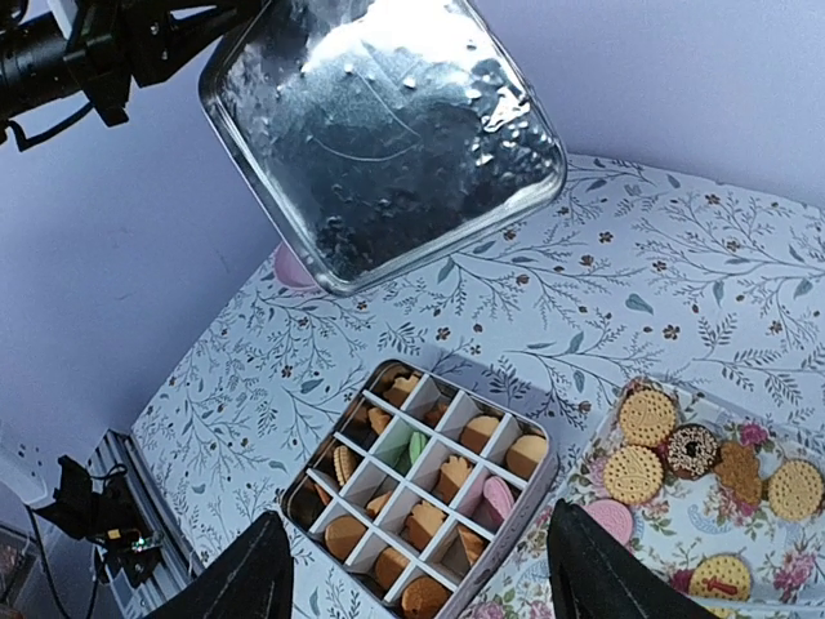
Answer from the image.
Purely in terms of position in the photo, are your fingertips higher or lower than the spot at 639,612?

higher

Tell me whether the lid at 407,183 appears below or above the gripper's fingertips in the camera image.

above

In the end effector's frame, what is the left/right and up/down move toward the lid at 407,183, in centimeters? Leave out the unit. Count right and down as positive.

(-0.4, -4.9)

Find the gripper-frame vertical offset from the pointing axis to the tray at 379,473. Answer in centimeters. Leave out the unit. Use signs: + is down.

19.4

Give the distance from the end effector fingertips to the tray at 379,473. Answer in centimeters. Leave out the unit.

28.1

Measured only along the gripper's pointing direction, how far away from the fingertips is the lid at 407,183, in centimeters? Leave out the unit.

17.4

